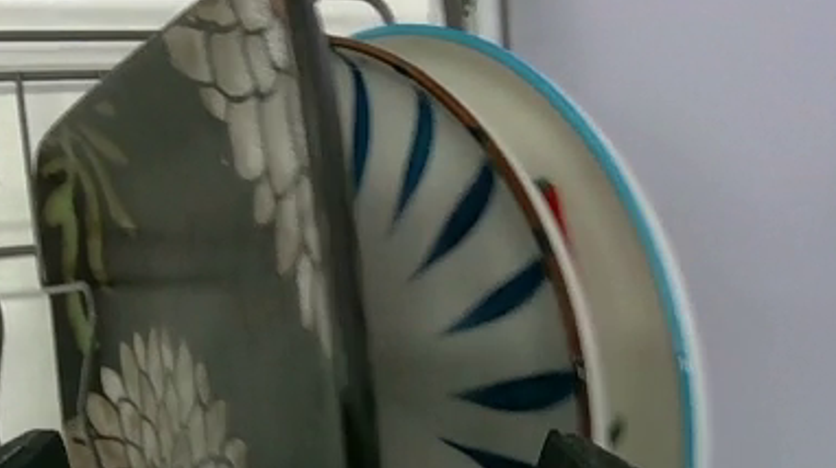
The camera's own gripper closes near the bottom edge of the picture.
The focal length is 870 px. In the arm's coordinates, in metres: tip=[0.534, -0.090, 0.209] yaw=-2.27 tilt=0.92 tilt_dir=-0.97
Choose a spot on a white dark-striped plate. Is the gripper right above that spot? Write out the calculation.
White dark-striped plate: pixel (469, 377)
Spot straight below the gripper: (138, 390)
Error right in the picture ≈ 0.057 m
Error up in the picture ≈ 0.010 m
Picture right, in the arm's axes = (cos(yaw), sin(yaw)) = (cos(-2.27), sin(-2.27)) = (-0.644, -0.765)
Picture up, in the arm's axes = (-sin(yaw), cos(yaw)) = (0.765, -0.644)
Move = error right × picture right + error up × picture up = 0.057 × (-0.644, -0.765) + 0.010 × (0.765, -0.644) = (-0.029, -0.050) m
Target = tip + move = (0.534, -0.090) + (-0.029, -0.050) = (0.505, -0.140) m
Length of the move = √((-0.029)² + (-0.050)²) = 0.058 m
Lined up (within 0.02 m)? 0.058 ≥ 0.02, so no
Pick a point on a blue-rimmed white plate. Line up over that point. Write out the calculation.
Blue-rimmed white plate: pixel (633, 311)
Spot straight below the gripper: (138, 390)
Error right in the picture ≈ 0.073 m
Error up in the picture ≈ 0.025 m
Picture right, in the arm's axes = (cos(yaw), sin(yaw)) = (cos(-2.27), sin(-2.27)) = (-0.644, -0.765)
Picture up, in the arm's axes = (-sin(yaw), cos(yaw)) = (0.765, -0.644)
Move = error right × picture right + error up × picture up = 0.073 × (-0.644, -0.765) + 0.025 × (0.765, -0.644) = (-0.028, -0.072) m
Target = tip + move = (0.534, -0.090) + (-0.028, -0.072) = (0.506, -0.162) m
Length of the move = √((-0.028)² + (-0.072)²) = 0.077 m
Already lined up (within 0.02 m)? 0.077 ≥ 0.02, so no
